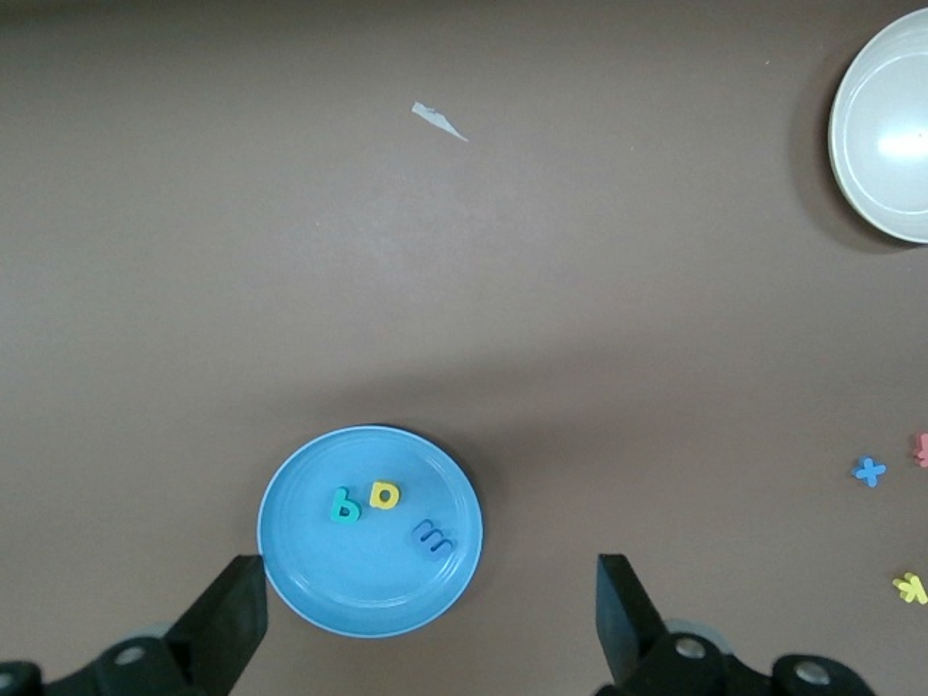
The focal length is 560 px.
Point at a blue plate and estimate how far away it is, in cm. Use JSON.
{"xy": [371, 528], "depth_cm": 51.6}
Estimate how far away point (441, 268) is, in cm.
49.7
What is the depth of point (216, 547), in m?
0.514
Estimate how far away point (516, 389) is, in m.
0.513
